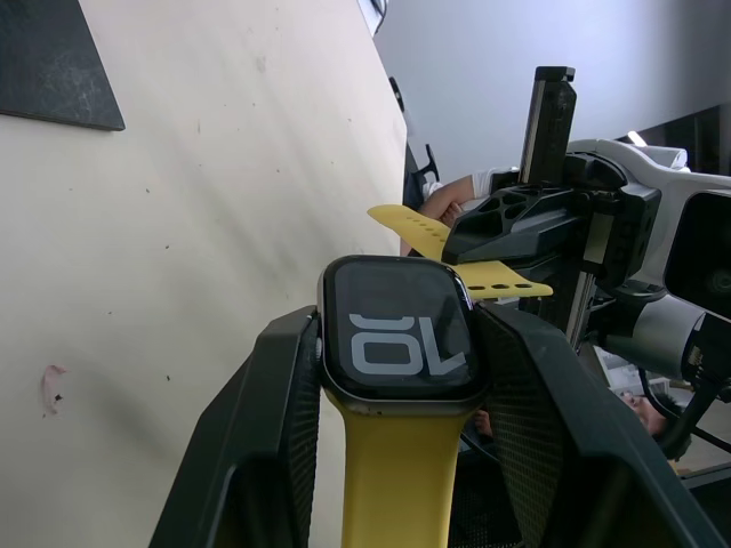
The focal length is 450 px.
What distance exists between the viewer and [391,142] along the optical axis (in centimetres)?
52.1

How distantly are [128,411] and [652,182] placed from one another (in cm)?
19.9

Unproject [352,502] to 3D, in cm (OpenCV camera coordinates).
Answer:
(-0.3, 4.8, 9.2)

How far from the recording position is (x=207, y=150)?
0.582 feet

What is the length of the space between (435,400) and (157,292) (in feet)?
0.321

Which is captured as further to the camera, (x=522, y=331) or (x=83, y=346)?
(x=83, y=346)

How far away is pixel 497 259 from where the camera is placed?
13.9 centimetres

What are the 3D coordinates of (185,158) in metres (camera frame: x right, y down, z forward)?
(-0.066, -0.042, 0.164)

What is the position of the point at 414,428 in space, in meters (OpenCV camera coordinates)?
(0.009, 0.030, 0.086)

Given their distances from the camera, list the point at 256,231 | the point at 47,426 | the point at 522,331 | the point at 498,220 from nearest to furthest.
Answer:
the point at 522,331 → the point at 47,426 → the point at 498,220 → the point at 256,231

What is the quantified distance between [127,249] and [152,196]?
0.073 ft

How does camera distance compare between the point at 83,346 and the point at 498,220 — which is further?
the point at 498,220

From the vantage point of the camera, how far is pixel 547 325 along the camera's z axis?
83mm

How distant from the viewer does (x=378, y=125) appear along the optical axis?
0.473 meters

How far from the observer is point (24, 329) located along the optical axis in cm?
10.1

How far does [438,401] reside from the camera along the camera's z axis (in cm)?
8.3

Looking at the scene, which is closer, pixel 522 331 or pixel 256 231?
pixel 522 331

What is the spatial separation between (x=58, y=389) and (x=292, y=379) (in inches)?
2.81

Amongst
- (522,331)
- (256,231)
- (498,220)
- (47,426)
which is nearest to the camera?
(522,331)

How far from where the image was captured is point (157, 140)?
0.500 feet

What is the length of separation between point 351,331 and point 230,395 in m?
0.031

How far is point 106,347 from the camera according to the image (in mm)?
119
